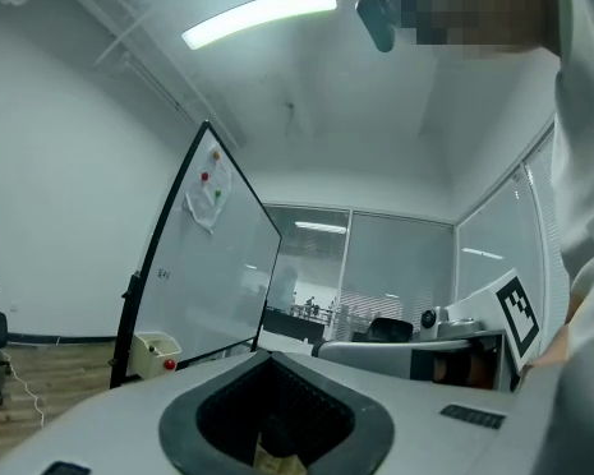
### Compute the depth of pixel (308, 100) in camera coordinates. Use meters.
About 2.369 meters

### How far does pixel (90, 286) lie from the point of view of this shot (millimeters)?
About 1346 millimeters

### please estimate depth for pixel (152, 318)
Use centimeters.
About 45.6 centimeters

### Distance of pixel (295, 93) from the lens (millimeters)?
About 2295 millimeters

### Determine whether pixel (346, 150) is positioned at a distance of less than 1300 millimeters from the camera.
No

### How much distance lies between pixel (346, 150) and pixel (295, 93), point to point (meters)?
About 1.026 meters

